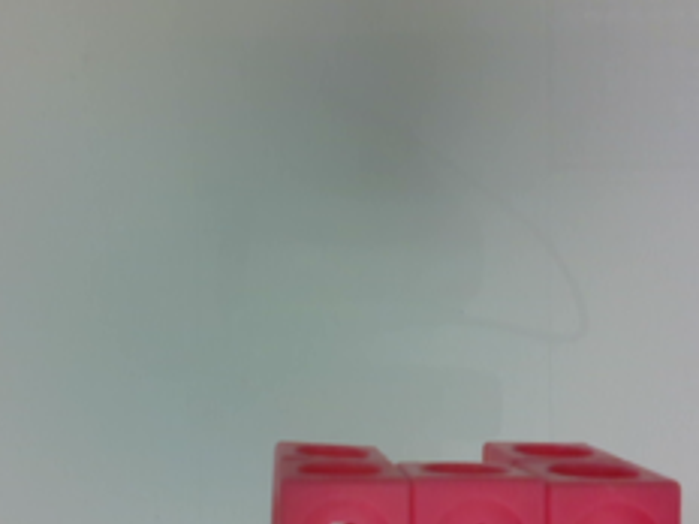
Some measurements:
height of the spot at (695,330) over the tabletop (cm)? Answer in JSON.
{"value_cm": 0.0}
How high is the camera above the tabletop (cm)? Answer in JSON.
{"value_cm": 25.9}
